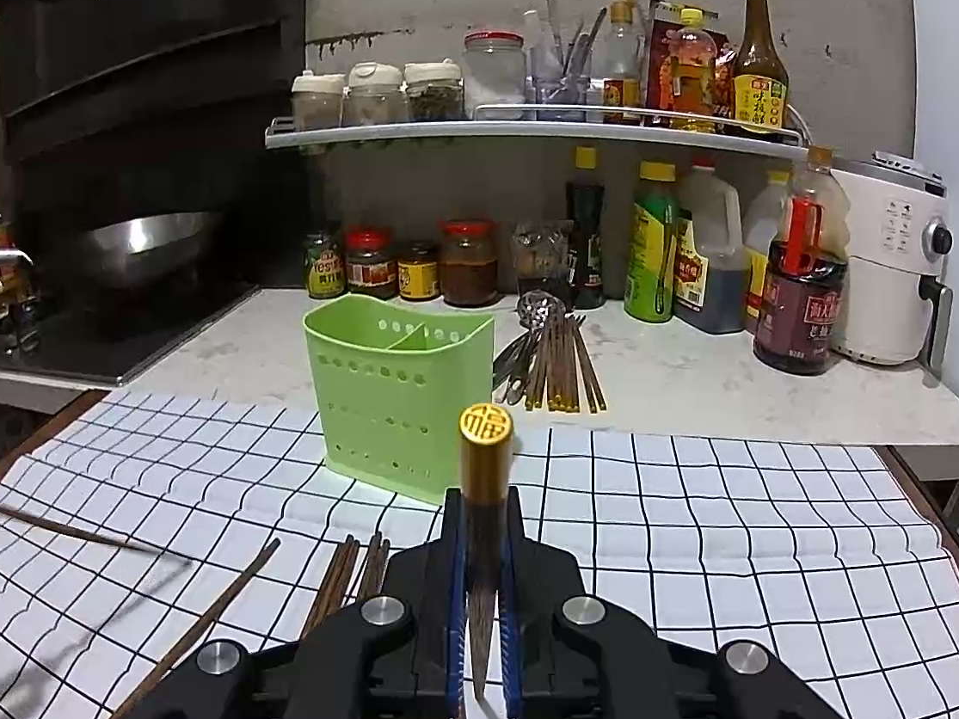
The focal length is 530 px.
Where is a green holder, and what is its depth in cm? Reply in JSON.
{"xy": [400, 390], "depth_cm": 37.8}
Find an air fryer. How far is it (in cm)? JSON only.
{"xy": [888, 268], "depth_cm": 55.6}
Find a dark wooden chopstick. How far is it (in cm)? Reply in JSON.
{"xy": [486, 450], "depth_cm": 9.1}
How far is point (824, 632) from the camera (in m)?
0.26
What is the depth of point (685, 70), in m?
0.60
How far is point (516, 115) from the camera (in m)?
0.67
